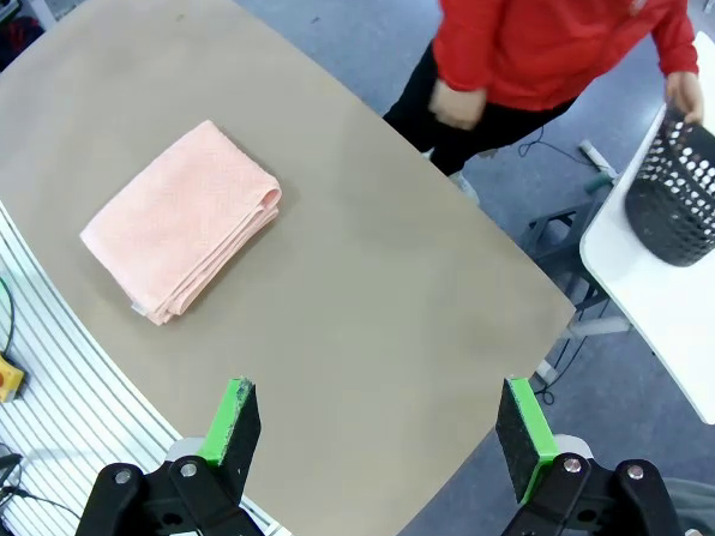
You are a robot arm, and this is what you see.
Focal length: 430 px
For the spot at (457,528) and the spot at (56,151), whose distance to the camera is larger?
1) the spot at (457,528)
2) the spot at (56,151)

1) the spot at (457,528)

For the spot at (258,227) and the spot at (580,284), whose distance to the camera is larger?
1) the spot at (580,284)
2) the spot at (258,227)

1) the spot at (580,284)

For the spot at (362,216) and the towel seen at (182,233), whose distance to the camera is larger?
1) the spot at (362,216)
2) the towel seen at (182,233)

1) the spot at (362,216)

